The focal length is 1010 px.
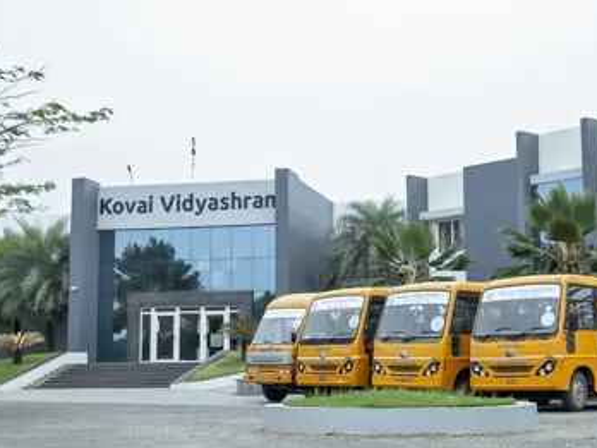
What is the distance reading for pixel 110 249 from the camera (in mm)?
41431

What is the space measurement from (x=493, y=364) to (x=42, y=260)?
2809cm

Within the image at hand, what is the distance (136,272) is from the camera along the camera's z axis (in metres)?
41.2

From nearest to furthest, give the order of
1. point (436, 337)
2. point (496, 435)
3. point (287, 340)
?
1. point (496, 435)
2. point (436, 337)
3. point (287, 340)

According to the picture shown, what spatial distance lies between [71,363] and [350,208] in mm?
12207

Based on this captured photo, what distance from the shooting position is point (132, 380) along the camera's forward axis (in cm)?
3527

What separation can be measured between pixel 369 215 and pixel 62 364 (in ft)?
42.1

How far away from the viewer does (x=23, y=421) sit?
57.6 feet

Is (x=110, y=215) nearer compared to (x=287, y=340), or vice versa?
(x=287, y=340)

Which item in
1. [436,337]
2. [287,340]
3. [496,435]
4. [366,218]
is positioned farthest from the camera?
[366,218]

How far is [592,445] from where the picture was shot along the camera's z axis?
11.2 m

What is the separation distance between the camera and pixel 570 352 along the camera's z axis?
701 inches

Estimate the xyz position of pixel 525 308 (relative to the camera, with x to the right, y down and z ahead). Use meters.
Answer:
(4.15, 1.53, 18.38)

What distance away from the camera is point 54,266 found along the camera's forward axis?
42.6 metres

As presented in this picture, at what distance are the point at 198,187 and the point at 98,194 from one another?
4156 millimetres

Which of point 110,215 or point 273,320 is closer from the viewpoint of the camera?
point 273,320

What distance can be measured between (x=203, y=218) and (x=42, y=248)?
7232 mm

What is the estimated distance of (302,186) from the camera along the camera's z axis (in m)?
40.8

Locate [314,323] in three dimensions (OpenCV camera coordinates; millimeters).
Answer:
(363, 2196, 22437)

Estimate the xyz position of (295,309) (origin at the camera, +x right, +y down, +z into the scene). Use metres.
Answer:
(-0.06, 1.98, 23.45)

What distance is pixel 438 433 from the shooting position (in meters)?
12.9

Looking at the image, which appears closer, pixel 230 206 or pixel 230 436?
pixel 230 436

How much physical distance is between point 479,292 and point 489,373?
2961 mm
